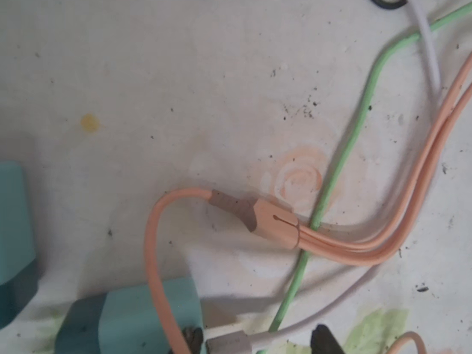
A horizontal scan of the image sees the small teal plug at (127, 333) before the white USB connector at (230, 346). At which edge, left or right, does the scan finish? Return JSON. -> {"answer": "right"}
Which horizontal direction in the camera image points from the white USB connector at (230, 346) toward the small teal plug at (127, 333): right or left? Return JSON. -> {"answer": "left"}
